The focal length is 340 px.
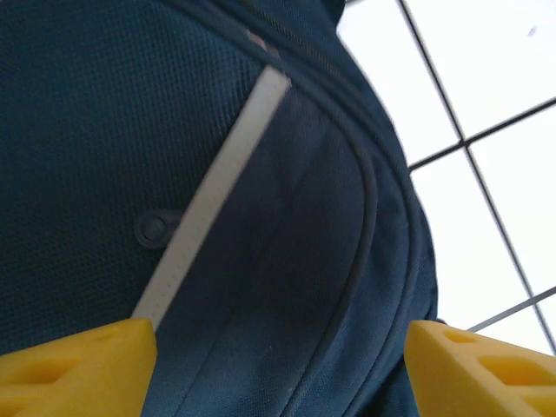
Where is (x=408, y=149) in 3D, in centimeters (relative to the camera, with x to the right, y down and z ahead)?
(7.5, -3.4, 19.4)

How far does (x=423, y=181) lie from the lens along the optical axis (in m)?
0.20

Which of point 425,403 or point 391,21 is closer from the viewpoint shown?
point 425,403

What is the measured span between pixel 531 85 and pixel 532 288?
0.386 feet

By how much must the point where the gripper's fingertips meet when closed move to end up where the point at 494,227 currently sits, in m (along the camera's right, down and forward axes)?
(0.125, -0.025, 0.103)

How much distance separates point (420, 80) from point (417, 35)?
26 mm

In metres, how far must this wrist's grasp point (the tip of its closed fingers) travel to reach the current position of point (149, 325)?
0.04

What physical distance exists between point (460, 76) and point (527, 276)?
0.402 ft

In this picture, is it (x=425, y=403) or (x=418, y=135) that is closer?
(x=425, y=403)

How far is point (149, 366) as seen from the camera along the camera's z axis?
0.301 feet

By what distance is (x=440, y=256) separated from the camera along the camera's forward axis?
0.20m

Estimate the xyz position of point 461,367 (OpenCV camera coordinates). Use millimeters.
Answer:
(37, 31, 67)

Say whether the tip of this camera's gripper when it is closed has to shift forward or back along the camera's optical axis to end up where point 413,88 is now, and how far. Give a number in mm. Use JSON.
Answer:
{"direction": "forward", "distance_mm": 100}

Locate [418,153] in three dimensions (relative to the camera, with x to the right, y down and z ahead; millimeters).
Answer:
(80, -32, 194)

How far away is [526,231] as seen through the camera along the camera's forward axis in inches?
7.77

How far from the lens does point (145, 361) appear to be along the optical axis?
8.9 cm

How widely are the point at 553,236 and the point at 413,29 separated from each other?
145 mm

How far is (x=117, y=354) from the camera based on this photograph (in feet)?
0.24

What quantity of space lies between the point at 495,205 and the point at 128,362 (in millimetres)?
203

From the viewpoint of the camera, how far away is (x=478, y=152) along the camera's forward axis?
19.6 centimetres

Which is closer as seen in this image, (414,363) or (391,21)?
(414,363)

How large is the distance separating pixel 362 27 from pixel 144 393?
0.20m

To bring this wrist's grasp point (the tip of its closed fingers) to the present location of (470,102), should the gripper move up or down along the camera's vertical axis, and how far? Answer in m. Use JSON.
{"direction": "up", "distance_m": 0.096}

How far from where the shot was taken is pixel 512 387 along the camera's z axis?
0.06 meters

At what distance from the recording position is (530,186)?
197mm
